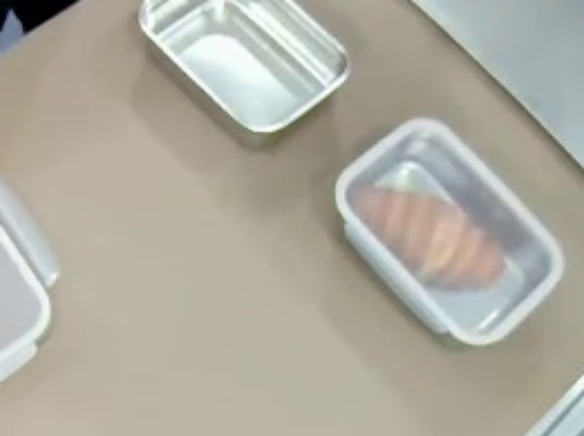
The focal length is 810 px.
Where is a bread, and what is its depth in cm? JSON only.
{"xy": [426, 229], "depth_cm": 69.3}
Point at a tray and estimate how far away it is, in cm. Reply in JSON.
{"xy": [580, 32], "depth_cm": 80.2}
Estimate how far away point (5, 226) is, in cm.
69.5
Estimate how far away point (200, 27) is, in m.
0.763
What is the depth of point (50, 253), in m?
0.690
